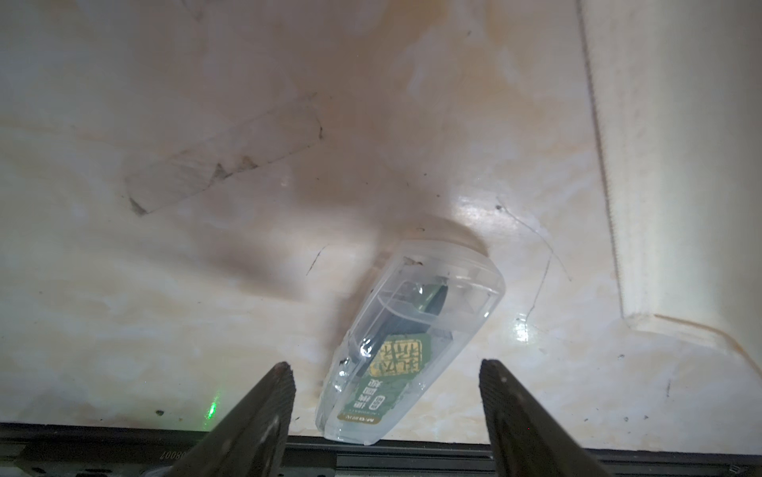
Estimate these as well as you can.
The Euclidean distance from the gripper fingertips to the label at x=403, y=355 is 1.5cm.
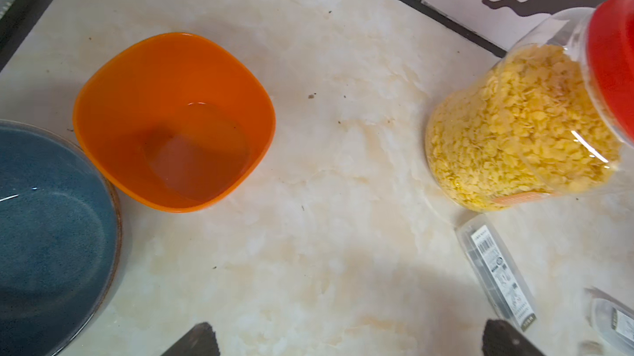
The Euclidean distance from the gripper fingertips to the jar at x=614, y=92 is 20.5cm.
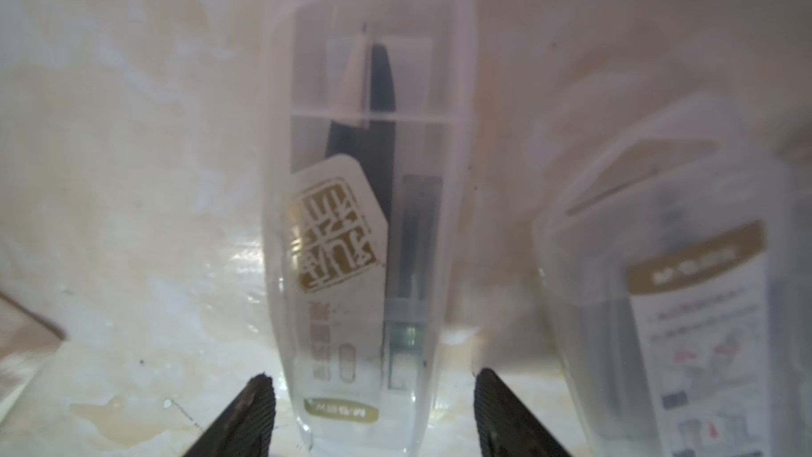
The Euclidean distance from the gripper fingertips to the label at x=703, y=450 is 8.6cm.
